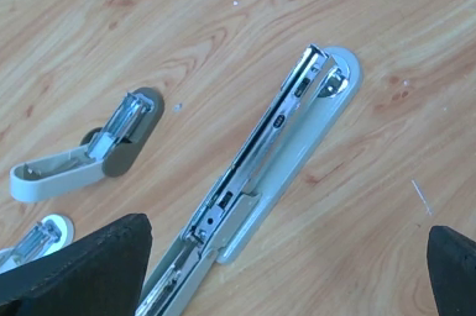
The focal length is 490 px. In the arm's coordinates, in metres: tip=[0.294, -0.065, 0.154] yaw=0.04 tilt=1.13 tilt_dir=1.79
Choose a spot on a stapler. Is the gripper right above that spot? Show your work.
Stapler: pixel (263, 157)
Spot straight below the gripper: (371, 256)
Offset right in the image ≈ -0.057 m
Offset up in the image ≈ 0.055 m
Image right, in the arm's axes = (cos(yaw), sin(yaw)) = (cos(0.04), sin(0.04)) = (0.999, 0.040)
Image up, in the arm's axes = (-sin(yaw), cos(yaw)) = (-0.040, 0.999)
Move = offset right × image right + offset up × image up = -0.057 × (0.999, 0.040) + 0.055 × (-0.040, 0.999) = (-0.059, 0.053) m
Target = tip + move = (0.294, -0.065) + (-0.059, 0.053) = (0.235, -0.012) m
Distance to move = √((-0.059)² + 0.053²) = 0.079 m
Lined up (within 0.02 m)? 0.079 ≥ 0.02, so no
